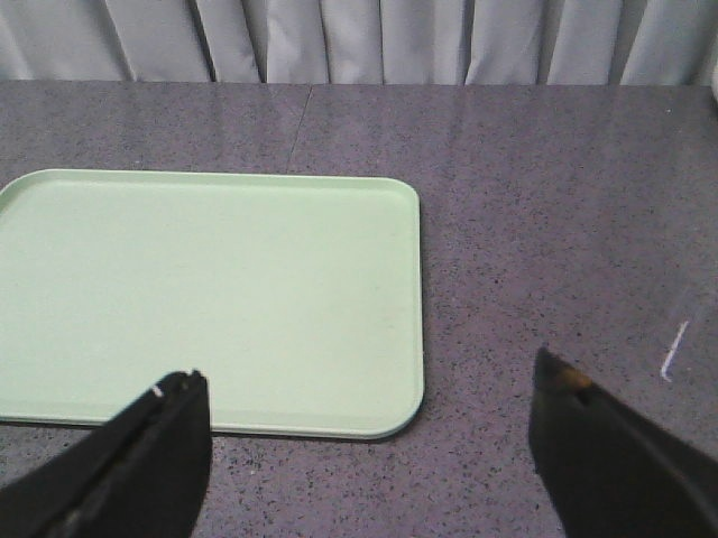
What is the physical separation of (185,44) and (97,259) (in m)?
0.376

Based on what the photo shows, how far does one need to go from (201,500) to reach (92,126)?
617 mm

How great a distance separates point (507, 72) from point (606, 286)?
36.2cm

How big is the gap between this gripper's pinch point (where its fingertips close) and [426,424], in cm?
22.8

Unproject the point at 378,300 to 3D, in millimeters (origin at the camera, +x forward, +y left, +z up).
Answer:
(405, -17, -33)

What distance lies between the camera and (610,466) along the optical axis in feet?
0.272

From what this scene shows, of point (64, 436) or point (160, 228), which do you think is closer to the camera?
point (64, 436)

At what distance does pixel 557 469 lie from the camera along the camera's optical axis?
4.04 inches

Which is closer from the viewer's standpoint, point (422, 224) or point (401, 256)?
point (401, 256)

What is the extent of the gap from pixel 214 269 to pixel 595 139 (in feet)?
1.349

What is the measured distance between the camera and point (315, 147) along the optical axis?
58.2cm

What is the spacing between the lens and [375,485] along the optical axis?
11.92 inches

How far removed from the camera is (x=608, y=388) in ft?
1.140

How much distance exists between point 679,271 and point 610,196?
10.3cm

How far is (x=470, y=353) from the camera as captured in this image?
37.0 cm

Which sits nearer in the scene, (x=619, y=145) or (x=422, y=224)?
(x=422, y=224)

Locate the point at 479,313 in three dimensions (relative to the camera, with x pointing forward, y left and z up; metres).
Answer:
(0.398, -0.089, -0.041)

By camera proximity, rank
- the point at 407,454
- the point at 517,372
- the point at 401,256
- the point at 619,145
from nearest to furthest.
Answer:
the point at 407,454 < the point at 517,372 < the point at 401,256 < the point at 619,145

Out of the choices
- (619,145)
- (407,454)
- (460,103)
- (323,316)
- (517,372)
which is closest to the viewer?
(407,454)

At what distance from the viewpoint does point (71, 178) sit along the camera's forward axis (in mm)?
533

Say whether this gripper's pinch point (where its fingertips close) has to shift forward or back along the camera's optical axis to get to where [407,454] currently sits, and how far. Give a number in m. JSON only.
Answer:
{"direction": "forward", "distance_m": 0.200}

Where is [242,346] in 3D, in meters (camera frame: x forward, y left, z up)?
(0.376, 0.076, -0.062)

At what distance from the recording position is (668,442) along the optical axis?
0.266 ft

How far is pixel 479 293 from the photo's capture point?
0.413 meters

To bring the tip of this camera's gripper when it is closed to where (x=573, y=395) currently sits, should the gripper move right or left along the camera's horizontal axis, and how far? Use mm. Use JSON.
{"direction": "right", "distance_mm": 34}

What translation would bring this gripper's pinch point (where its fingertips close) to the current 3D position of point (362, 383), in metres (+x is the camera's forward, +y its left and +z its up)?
(0.234, -0.002, -0.049)

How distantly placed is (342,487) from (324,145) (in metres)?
0.374
